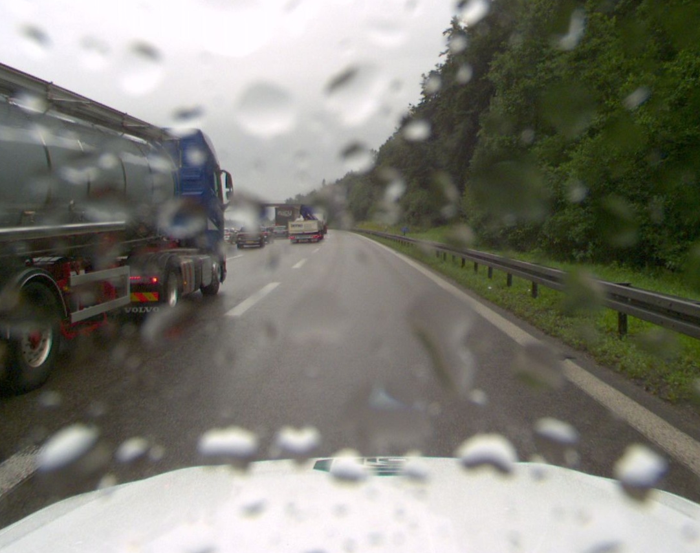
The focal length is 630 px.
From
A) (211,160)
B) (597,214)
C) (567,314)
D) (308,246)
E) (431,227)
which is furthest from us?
(431,227)

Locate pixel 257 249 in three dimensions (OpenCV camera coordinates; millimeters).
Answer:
(-6449, -1993, 44304)

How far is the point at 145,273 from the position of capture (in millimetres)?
9917

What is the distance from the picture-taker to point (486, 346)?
780 centimetres

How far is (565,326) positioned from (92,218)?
6.51 m

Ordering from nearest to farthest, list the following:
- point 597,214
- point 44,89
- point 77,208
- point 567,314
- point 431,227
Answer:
point 44,89
point 77,208
point 567,314
point 597,214
point 431,227

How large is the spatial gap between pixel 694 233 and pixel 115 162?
18.7 m

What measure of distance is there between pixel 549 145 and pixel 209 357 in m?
24.0

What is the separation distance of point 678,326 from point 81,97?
7.04 m

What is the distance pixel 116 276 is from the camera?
9788mm

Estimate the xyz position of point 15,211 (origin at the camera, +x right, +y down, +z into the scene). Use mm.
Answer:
(-3369, -658, 6335)

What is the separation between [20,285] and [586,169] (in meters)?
20.2

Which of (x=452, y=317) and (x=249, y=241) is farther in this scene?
(x=249, y=241)

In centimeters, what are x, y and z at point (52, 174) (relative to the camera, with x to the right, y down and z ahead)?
(-328, -112, 690)

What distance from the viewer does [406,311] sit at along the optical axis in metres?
11.0

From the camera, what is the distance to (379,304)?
1214cm

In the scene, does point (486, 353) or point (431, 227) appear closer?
point (486, 353)

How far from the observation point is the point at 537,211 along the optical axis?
28.7 m

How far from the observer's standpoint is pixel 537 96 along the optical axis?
3216 cm

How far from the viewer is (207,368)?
273 inches

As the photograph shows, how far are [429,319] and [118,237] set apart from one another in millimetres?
5123

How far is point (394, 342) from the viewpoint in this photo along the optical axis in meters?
8.17

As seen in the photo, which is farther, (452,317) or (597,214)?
(597,214)
